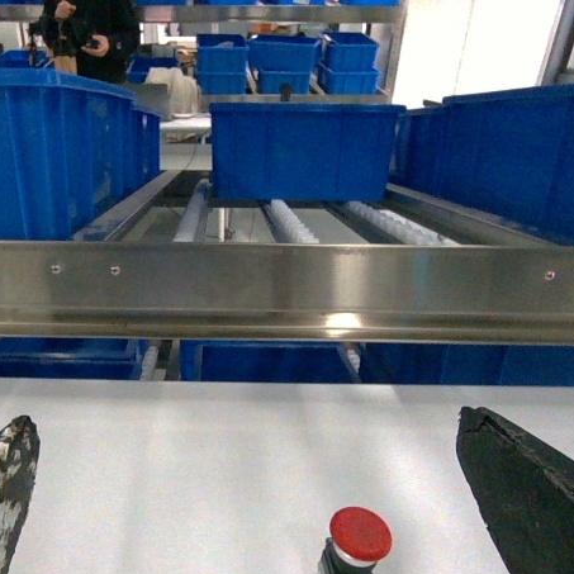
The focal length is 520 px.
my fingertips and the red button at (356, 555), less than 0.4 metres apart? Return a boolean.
True

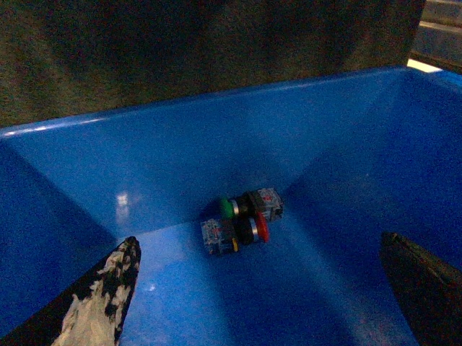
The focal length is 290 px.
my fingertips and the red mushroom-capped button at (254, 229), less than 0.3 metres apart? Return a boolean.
True

